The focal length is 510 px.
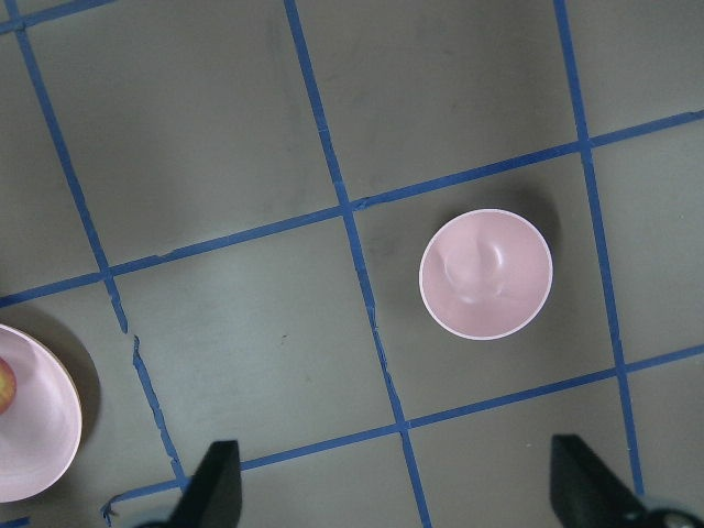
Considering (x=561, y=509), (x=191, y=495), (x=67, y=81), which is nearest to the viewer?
(x=191, y=495)

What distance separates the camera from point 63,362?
0.521m

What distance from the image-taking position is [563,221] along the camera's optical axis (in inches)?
19.91

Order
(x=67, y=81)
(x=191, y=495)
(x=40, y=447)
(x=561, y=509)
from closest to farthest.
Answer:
(x=191, y=495), (x=561, y=509), (x=67, y=81), (x=40, y=447)

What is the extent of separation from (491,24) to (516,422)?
40.0cm

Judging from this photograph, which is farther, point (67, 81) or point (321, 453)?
point (321, 453)

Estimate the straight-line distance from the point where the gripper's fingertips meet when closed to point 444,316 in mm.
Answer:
335

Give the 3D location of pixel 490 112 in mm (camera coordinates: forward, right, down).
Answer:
(482, 129, -144)

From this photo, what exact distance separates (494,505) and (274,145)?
1.485 feet

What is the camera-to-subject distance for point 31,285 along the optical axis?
0.504 metres

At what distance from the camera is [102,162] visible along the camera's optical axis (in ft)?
1.583

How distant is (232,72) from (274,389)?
316 mm

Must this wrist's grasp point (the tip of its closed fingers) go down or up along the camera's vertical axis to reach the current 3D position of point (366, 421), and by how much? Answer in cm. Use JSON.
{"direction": "down", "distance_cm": 10.8}

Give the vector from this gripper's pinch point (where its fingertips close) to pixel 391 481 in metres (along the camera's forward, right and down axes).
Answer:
(0.398, 0.029, 0.178)

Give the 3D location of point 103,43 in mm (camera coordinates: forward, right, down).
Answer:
(461, -226, -202)

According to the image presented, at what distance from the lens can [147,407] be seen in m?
0.534

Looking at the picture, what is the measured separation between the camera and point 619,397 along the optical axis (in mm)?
544

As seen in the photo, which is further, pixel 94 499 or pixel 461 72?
pixel 94 499

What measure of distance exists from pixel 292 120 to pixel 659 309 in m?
0.417

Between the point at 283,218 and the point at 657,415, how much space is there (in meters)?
0.450

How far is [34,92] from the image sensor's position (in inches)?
18.45

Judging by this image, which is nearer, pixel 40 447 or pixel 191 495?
pixel 191 495

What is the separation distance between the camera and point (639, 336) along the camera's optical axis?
0.531 m

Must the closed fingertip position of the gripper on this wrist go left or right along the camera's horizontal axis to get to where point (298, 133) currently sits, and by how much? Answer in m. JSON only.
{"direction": "left", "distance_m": 0.064}

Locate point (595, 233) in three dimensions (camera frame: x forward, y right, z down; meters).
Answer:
(0.508, 0.241, -0.032)

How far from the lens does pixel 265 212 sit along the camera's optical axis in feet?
1.627

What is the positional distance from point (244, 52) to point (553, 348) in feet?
1.385
